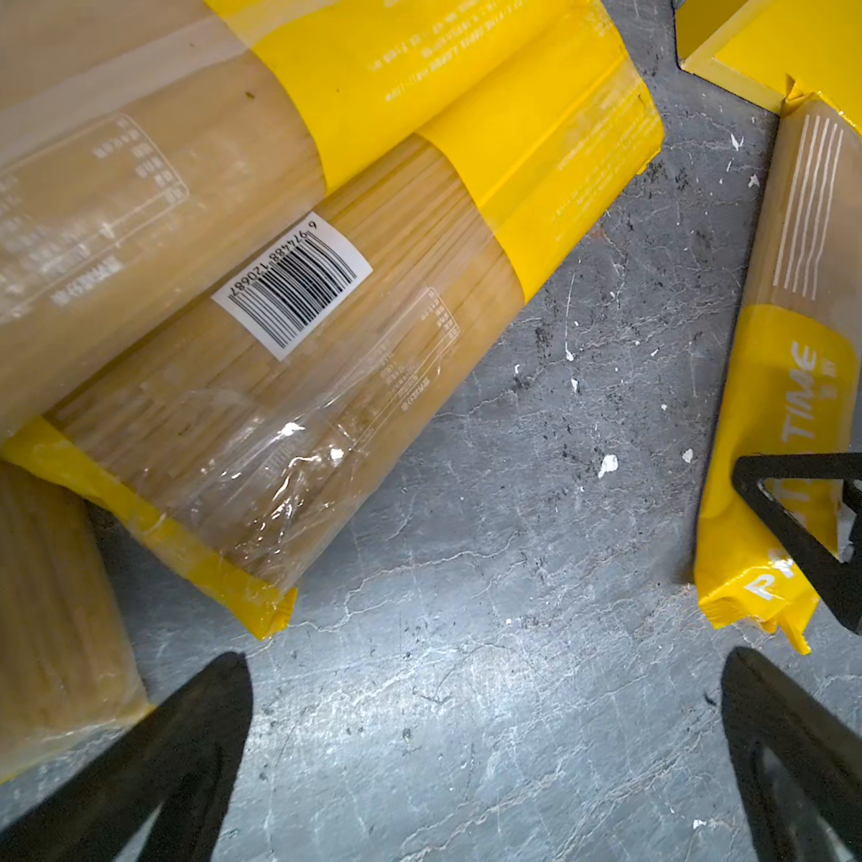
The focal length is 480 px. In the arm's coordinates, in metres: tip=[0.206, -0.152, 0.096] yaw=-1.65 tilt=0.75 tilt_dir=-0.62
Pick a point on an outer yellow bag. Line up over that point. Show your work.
Outer yellow bag: at (798, 343)
Spot straight below the gripper: (377, 599)
Gap right in the picture ≈ 0.204 m
Gap up in the picture ≈ 0.104 m
Picture right, in the arm's axes = (cos(yaw), sin(yaw)) = (cos(-1.65), sin(-1.65)) = (-0.079, -0.997)
Picture up, in the arm's axes = (-sin(yaw), cos(yaw)) = (0.997, -0.079)
Move = gap right * picture right + gap up * picture up = 0.204 * (-0.079, -0.997) + 0.104 * (0.997, -0.079) = (0.088, -0.212) m
Target = tip + move = (0.206, -0.152) + (0.088, -0.212) = (0.294, -0.364) m
Length of the move = sqrt(0.088^2 + (-0.212)^2) = 0.230 m
Already lined up (within 0.02 m)? 0.230 >= 0.02, so no
